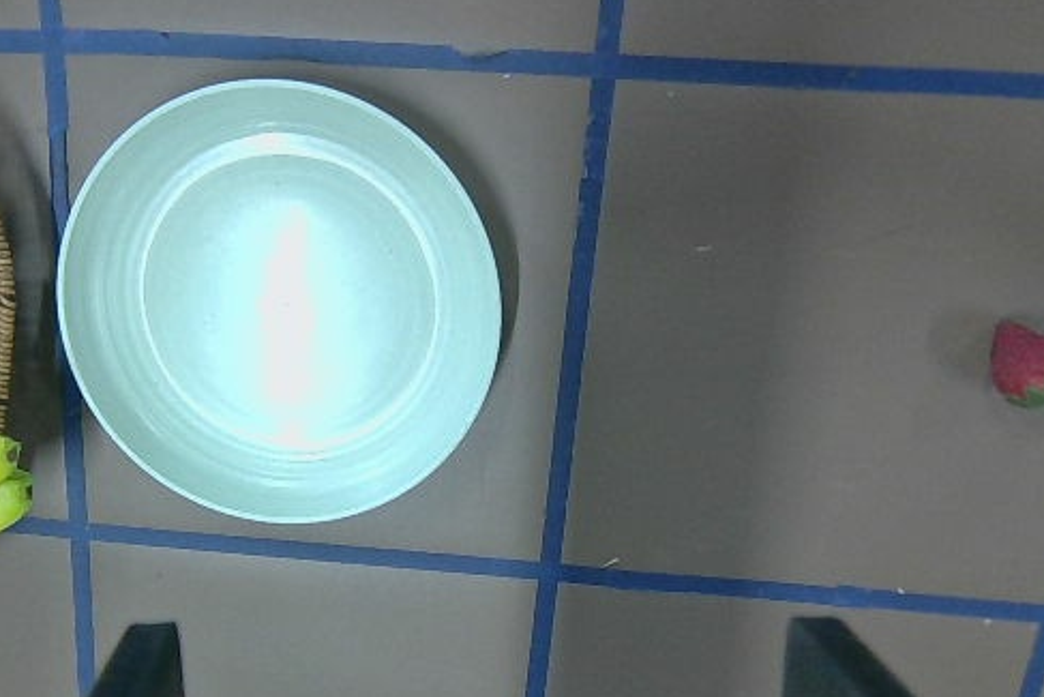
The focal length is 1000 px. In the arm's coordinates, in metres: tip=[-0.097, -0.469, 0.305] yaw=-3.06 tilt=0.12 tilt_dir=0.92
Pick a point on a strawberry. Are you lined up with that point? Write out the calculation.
Strawberry: pixel (1032, 365)
Going straight down, the gripper lands at: (502, 285)
Error right in the picture ~ 0.219 m
Error up in the picture ~ -0.030 m
Picture right, in the arm's axes = (cos(yaw), sin(yaw)) = (cos(-3.06), sin(-3.06)) = (-0.997, -0.082)
Picture up, in the arm's axes = (-sin(yaw), cos(yaw)) = (0.082, -0.997)
Move = error right * picture right + error up * picture up = 0.219 * (-0.997, -0.082) + (-0.030) * (0.082, -0.997) = (-0.221, 0.012) m
Goal = tip + move = (-0.097, -0.469) + (-0.221, 0.012) = (-0.318, -0.457) m
Distance to move = sqrt((-0.221)**2 + 0.012**2) = 0.221 m
Lined up (within 0.02 m)? 0.221 >= 0.02, so no
